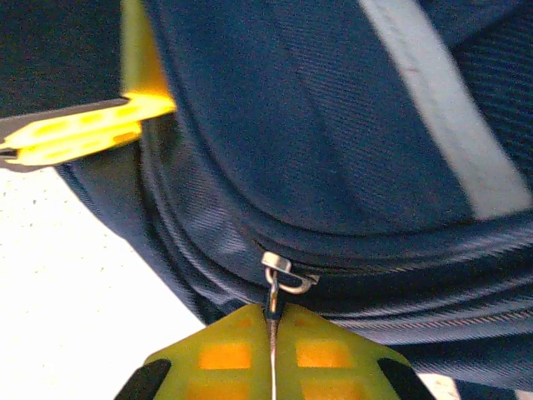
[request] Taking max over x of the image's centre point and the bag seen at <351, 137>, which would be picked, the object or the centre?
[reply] the object
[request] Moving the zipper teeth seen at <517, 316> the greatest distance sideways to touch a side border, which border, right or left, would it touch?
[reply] left
